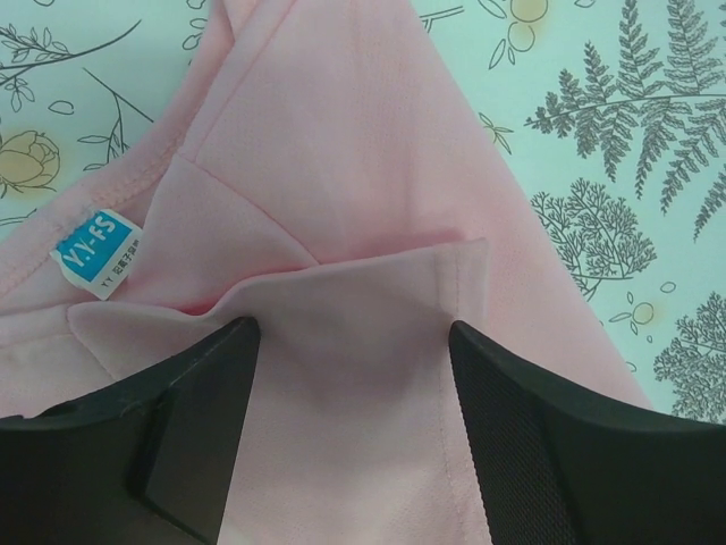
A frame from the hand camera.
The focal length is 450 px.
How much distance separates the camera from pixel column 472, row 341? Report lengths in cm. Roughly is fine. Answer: 12
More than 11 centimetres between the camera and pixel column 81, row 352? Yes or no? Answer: Yes
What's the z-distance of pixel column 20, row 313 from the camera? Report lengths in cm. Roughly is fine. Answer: 14
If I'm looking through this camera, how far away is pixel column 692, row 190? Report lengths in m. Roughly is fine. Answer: 0.16
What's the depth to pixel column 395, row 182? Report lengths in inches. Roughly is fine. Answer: 6
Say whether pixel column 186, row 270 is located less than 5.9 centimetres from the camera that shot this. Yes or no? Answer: No
